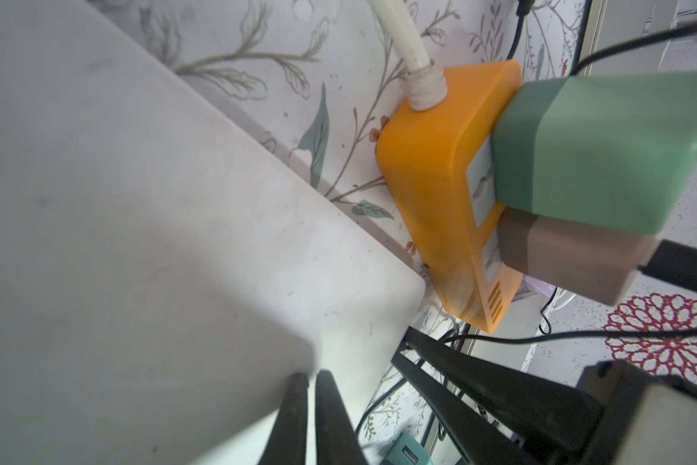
Tell me the horizontal and vertical moves to align the end effector with the green block at [613, 144]. Report lengths in centimeters. Answer in a sentence.
Lining up the fingers on the green block at [613, 144] means moving them 7.9 centimetres right and 7.6 centimetres up.
What advance is still needed to bring the fingertips level with the green block at [613, 144] (centimeters)? Answer in a sentence.
The fingertips would draw level with the green block at [613, 144] after a forward move of 1.1 centimetres.
How far away is the orange power strip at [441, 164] from the hand's fingertips (centimeters)? Answer in a sentence.
Measured from the fingertips, the orange power strip is 8.3 centimetres away.
Q: in the gripper's frame, how should the end effector translate to align with the brown block at [564, 255] (centimeters)? Answer in a sentence.
For a straight-on approach to the brown block at [564, 255], shift the end effector 10.3 centimetres right and 3.2 centimetres up.
What forward distance along the approach axis separates the fingertips from the brown block at [564, 255] (centimeters)? Answer in a sentence.
Projected onto the approach axis, the distance from the fingertips to the brown block at [564, 255] comes to 3.2 centimetres.
